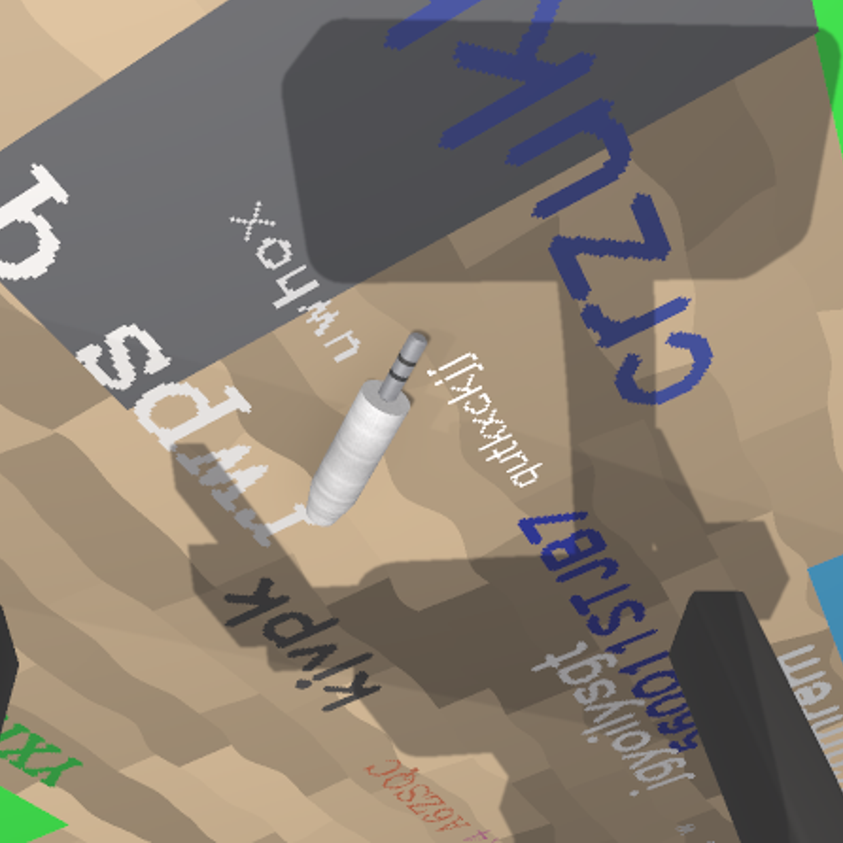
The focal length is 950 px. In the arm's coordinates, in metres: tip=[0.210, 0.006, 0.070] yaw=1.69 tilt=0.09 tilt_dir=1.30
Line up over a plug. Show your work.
Plug: at (361, 439)
Going straight down, the gripper lands at: (295, 303)
Gap right in the image ≈ 0.011 m
Gap up in the image ≈ -0.025 m
Image right, in the arm's axes = (cos(yaw), sin(yaw)) = (cos(1.69), sin(1.69)) = (-0.119, 0.993)
Image up, in the arm's axes = (-sin(yaw), cos(yaw)) = (-0.993, -0.119)
Move = gap right × image right + gap up × image up = 0.011 × (-0.119, 0.993) + (-0.025) × (-0.993, -0.119) = (0.024, 0.014) m
New position = tip + move = (0.210, 0.006) + (0.024, 0.014) = (0.234, 0.020) m
Length of the move = √(0.024² + 0.014²) = 0.028 m
Lined up before moving (within 0.02 m)? 0.028 ≥ 0.02, so no
